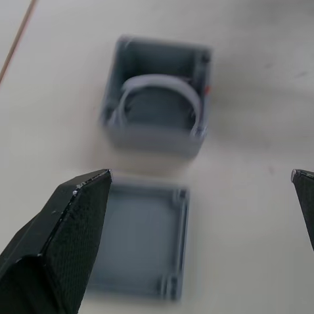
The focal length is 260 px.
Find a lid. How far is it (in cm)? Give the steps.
Pixel: (140, 240)
Edges: (133, 295), (148, 183)
Apparent size = sqrt((148 - 133)^2 + (295 - 183)^2) = 113 px
Real size: about 7.5 cm
Depth = focal length * real size / apparent size = 260 * 7.5 / 113 = 17.3 cm
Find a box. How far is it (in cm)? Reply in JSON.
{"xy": [156, 105], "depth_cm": 21.4}
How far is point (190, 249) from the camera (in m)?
0.18
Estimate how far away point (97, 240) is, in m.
0.08
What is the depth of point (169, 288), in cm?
16.5
